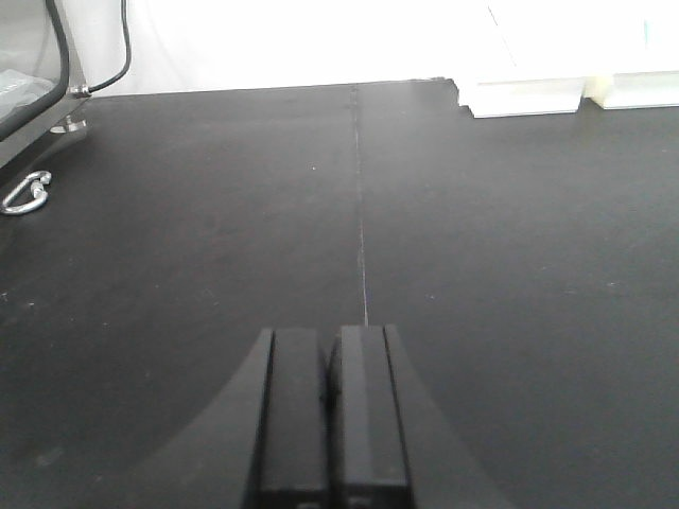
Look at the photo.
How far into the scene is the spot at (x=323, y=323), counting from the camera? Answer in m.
0.359
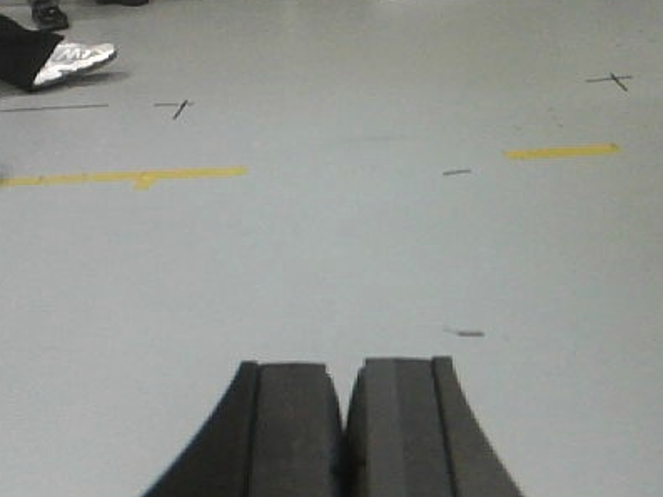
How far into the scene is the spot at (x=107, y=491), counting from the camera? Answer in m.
1.255
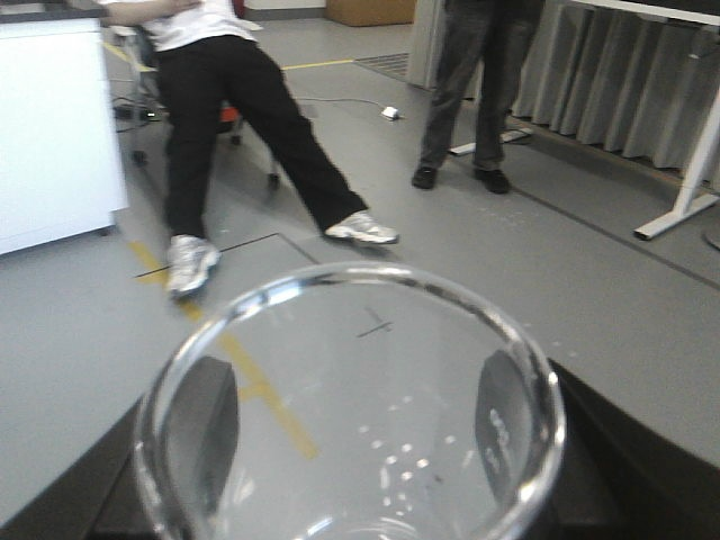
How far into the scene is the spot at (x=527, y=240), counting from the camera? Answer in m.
2.197
